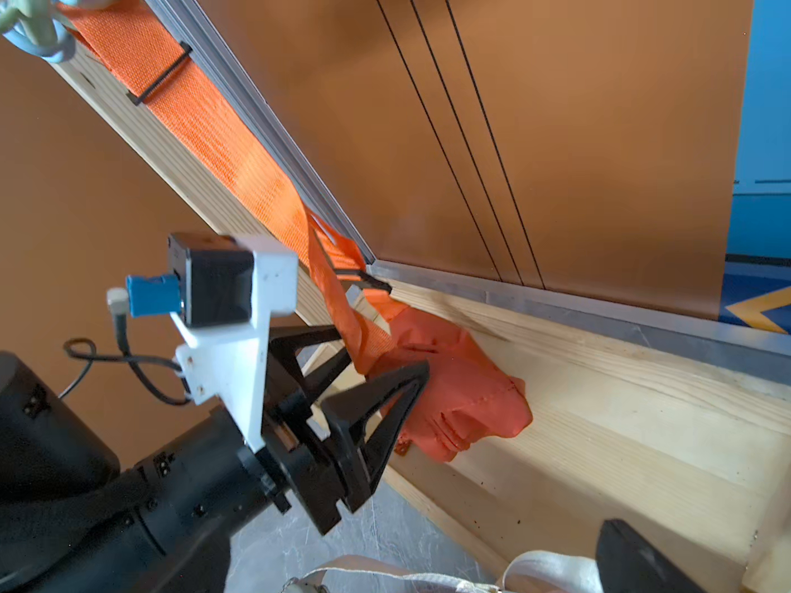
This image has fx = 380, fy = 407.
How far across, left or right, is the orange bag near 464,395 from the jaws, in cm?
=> right by 3.3
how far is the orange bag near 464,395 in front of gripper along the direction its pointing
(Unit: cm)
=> 14.7
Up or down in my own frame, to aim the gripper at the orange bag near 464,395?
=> down
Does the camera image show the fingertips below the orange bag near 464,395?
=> yes
